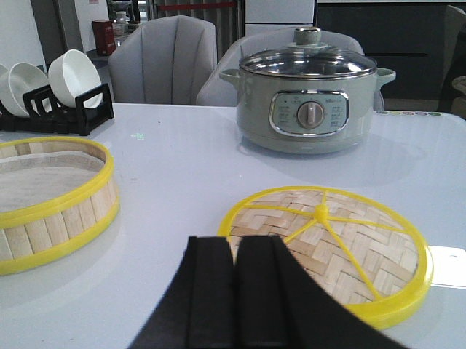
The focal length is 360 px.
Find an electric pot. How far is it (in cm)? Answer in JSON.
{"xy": [306, 91], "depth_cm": 54.1}
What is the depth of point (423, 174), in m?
0.557
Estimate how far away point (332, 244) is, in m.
0.347
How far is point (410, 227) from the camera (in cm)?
39.5
